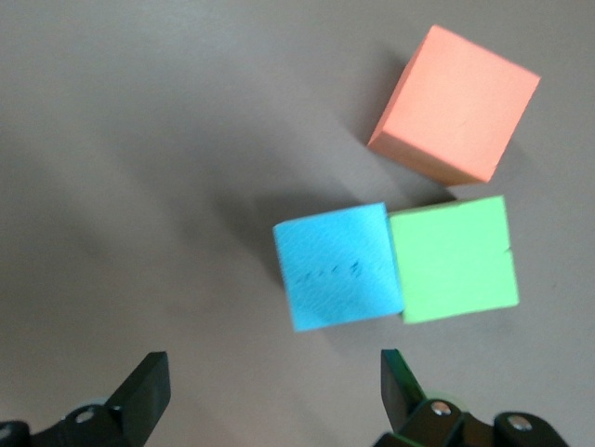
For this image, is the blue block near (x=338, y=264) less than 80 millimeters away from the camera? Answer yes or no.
No
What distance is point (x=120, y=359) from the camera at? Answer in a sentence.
The camera is separated from point (x=120, y=359) by 26.0 centimeters.
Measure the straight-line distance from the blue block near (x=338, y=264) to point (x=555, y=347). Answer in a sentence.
The direct distance between the blue block near (x=338, y=264) and point (x=555, y=347) works out to 17.6 centimeters.
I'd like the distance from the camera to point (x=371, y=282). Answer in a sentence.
Along the camera's viewing axis, point (x=371, y=282) is 18.4 centimeters out.
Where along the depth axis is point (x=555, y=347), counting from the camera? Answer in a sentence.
The distance from the camera to point (x=555, y=347) is 24.2 centimeters.
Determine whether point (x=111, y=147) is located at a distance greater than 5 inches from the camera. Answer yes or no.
Yes
